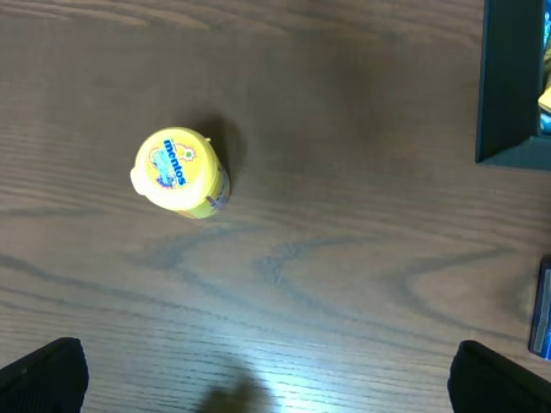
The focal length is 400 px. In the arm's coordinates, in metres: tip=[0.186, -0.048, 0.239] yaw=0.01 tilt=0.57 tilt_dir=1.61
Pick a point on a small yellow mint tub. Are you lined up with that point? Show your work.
Small yellow mint tub: pixel (178, 172)
Where the gripper would land: (269, 292)
Gap right in the image ≈ -0.059 m
Gap up in the image ≈ 0.083 m
Image right, in the arm's axes = (cos(yaw), sin(yaw)) = (cos(0.01), sin(0.01)) = (1.000, 0.010)
Image up, in the arm's axes = (-sin(yaw), cos(yaw)) = (-0.010, 1.000)
Move = gap right · image right + gap up · image up = -0.059 · (1.000, 0.010) + 0.083 · (-0.010, 1.000) = (-0.060, 0.082) m
New position = tip + move = (0.186, -0.048) + (-0.060, 0.082) = (0.126, 0.034) m
Length of the move = √((-0.060)² + 0.082²) = 0.102 m
Lined up (within 0.02 m)? 0.102 ≥ 0.02, so no
